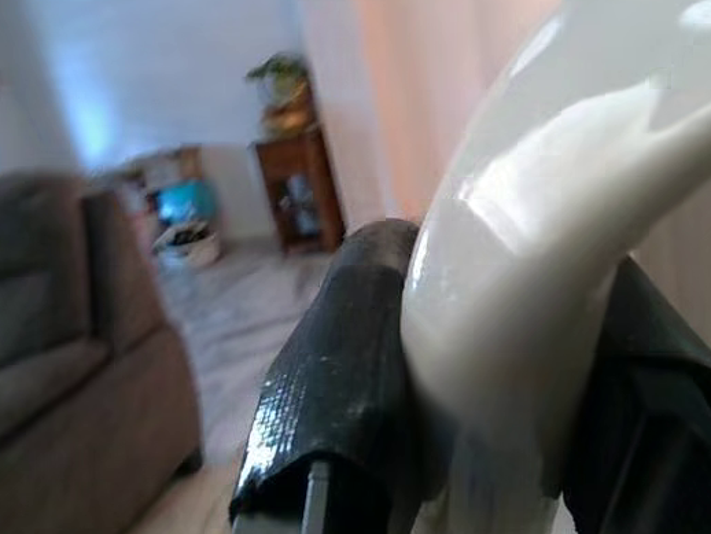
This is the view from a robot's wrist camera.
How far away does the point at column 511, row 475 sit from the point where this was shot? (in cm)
I'd estimate 6.6 cm.

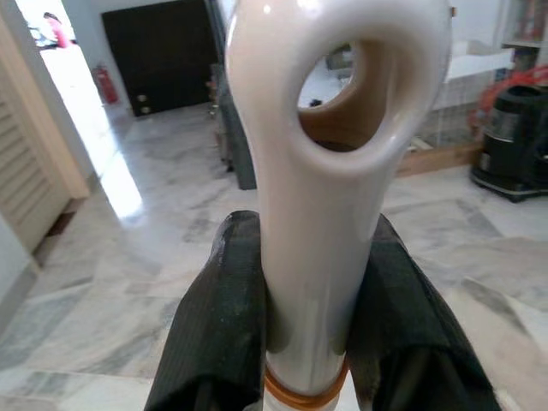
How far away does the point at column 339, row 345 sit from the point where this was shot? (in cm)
I'd estimate 7.9 cm.

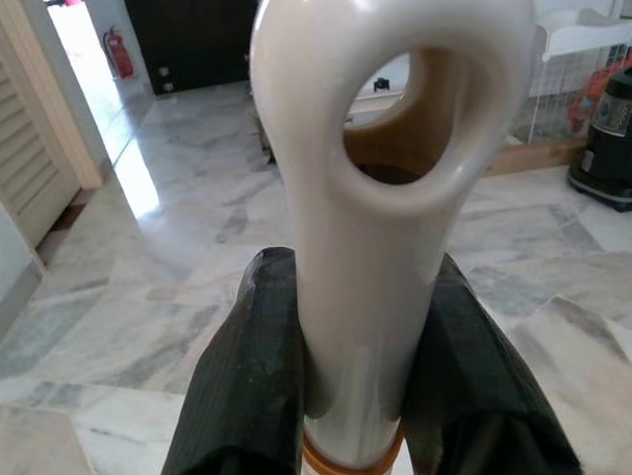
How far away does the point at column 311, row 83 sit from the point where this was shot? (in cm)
I'd estimate 7.6 cm.

